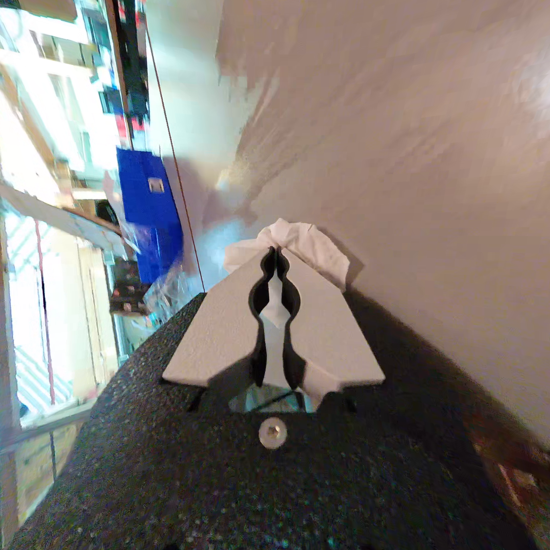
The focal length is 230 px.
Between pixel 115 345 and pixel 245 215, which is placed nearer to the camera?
pixel 245 215

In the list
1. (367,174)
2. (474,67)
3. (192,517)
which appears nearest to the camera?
(192,517)

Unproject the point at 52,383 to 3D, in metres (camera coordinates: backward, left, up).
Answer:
(-4.241, 4.088, -1.993)

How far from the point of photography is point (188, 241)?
0.480m

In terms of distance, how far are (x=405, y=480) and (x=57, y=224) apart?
127.3 centimetres

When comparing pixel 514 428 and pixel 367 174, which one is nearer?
pixel 514 428

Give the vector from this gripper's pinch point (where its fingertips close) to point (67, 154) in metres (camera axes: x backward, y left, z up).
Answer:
(-4.747, 4.407, 2.543)

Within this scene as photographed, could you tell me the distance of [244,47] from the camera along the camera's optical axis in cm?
16.3

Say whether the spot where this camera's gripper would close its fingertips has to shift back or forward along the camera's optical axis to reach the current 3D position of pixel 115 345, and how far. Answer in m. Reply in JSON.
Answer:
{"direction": "forward", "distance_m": 4.549}

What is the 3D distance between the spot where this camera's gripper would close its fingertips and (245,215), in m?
0.069

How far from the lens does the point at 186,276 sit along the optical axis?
1.857ft

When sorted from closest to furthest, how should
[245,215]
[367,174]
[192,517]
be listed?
[192,517]
[367,174]
[245,215]

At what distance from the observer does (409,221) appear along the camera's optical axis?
0.265 ft

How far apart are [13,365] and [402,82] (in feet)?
17.686

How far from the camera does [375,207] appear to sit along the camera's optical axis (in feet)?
0.300

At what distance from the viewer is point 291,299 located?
0.336ft

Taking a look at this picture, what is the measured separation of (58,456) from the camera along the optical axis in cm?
388.7

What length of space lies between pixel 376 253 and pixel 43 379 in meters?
6.145

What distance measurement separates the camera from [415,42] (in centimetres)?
7.1

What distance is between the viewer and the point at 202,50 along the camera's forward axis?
236 mm

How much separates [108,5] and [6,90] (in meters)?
4.965

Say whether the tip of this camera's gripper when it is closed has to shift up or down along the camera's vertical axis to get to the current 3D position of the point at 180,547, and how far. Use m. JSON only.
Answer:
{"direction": "down", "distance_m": 0.058}

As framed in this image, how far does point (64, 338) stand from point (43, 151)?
3.737 metres

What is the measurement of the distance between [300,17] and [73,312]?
621.3cm

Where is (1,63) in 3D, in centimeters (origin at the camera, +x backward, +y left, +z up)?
(-380.5, 450.9, 348.8)

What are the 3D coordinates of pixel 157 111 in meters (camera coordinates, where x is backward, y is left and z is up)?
(-0.575, 0.291, 0.406)

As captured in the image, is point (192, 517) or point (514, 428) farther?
point (514, 428)
